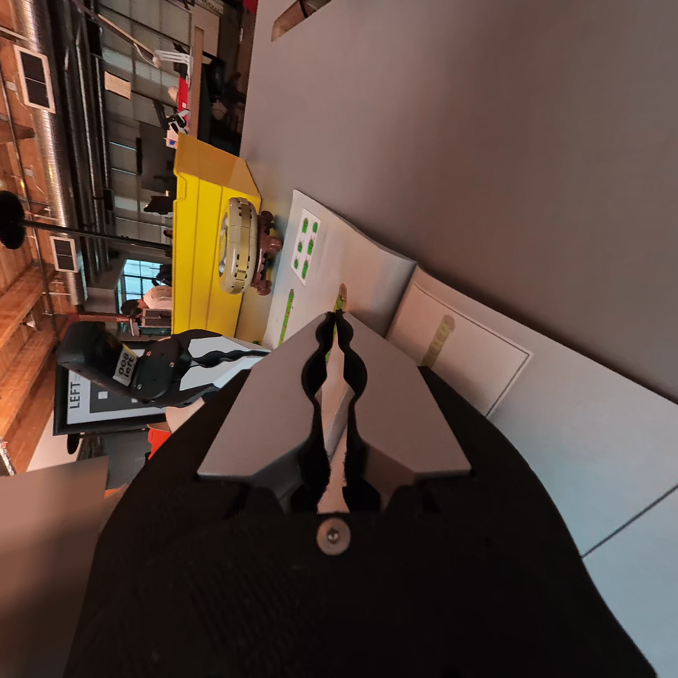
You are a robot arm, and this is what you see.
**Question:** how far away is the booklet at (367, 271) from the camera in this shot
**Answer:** 13.9 cm.

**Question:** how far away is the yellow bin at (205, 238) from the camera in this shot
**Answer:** 38.3 cm.

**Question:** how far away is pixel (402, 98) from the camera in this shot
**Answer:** 13.9 cm.

